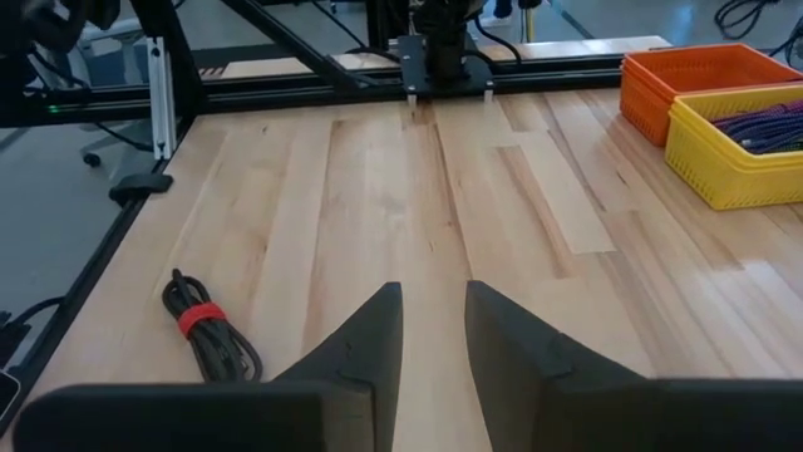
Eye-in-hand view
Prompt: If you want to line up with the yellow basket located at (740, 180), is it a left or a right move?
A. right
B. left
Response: A.

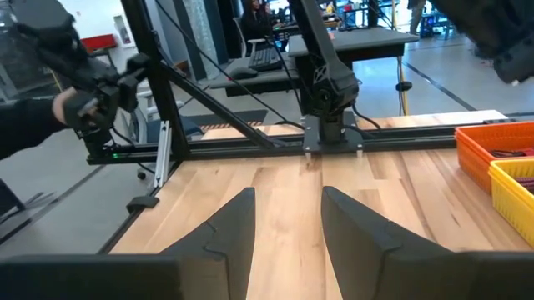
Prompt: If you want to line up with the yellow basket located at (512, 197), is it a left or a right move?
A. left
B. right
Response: B.

